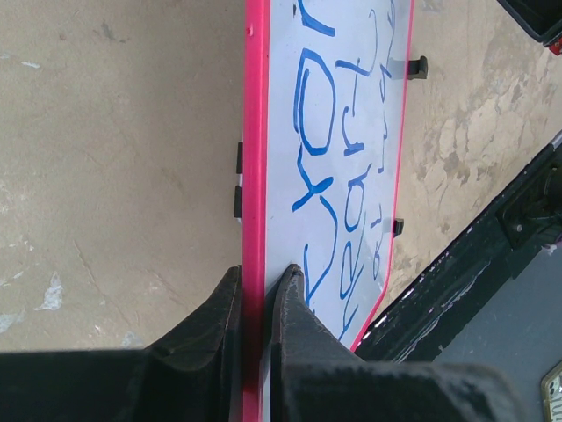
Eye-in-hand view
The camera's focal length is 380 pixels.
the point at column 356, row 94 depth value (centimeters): 19.9
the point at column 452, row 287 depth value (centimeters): 46.1
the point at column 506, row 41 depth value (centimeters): 42.2
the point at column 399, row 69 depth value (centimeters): 30.3
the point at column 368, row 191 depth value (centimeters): 24.7
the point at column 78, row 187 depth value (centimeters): 26.8
